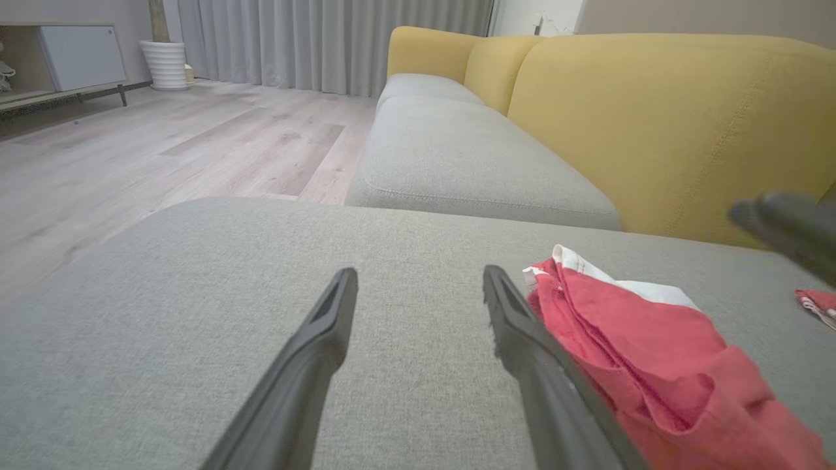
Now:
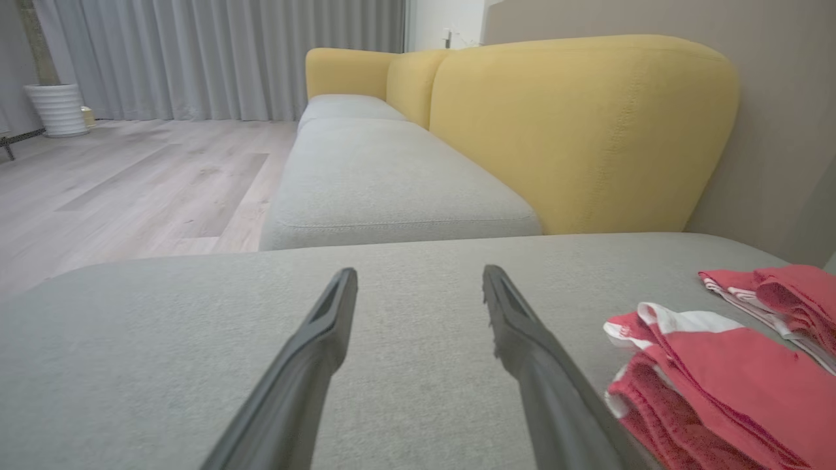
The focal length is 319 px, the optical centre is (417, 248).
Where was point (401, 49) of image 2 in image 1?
[485, 33]
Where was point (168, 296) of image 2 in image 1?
[287, 228]
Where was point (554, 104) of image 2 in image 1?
[656, 101]
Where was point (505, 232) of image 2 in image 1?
[582, 225]
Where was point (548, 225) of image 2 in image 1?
[628, 226]
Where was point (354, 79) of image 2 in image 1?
[434, 60]
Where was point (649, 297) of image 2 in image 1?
[741, 304]
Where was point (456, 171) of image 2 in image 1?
[537, 159]
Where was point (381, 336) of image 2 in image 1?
[475, 290]
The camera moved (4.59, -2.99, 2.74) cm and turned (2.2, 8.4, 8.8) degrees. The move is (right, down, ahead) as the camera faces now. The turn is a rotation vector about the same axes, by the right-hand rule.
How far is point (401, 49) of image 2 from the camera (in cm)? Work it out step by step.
Match in image 1: (485, 33)
Lens distortion: small
Corrected for the turn = (485, 33) rotated by (-2.2, -8.4, -8.8) degrees = (405, 49)
Shift in x = 405 - 401 = 4 px, too small to triangulate
Depth by eye ≈ 329.6 cm
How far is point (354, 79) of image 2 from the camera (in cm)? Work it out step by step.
Match in image 1: (434, 60)
Lens distortion: small
Corrected for the turn = (434, 60) rotated by (-2.2, -8.4, -8.8) degrees = (360, 78)
Shift in x = 360 - 354 = 6 px, too small to triangulate
Depth by eye ≈ 252.3 cm
